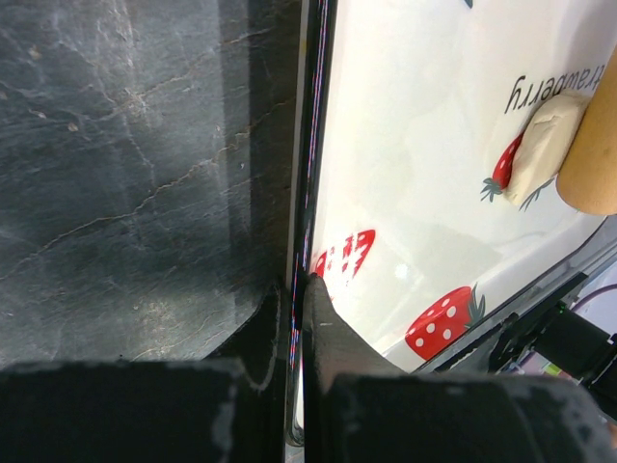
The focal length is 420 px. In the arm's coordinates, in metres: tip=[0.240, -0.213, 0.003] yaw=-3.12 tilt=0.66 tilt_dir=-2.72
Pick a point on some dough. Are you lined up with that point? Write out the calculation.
Dough: at (551, 129)
Spot straight below the gripper: (287, 277)
Error right in the image ≈ 0.148 m
Error up in the image ≈ 0.025 m
Image right, in the arm's axes = (cos(yaw), sin(yaw)) = (cos(-3.12), sin(-3.12)) = (-1.000, -0.022)
Image up, in the arm's axes = (-sin(yaw), cos(yaw)) = (0.022, -1.000)
Move = error right * image right + error up * image up = 0.148 * (-1.000, -0.022) + 0.025 * (0.022, -1.000) = (-0.147, -0.028) m
Target = tip + move = (0.240, -0.213) + (-0.147, -0.028) = (0.093, -0.241) m
Distance to move = sqrt((-0.147)^2 + (-0.028)^2) = 0.150 m
Lined up (within 0.02 m)? 0.150 >= 0.02, so no
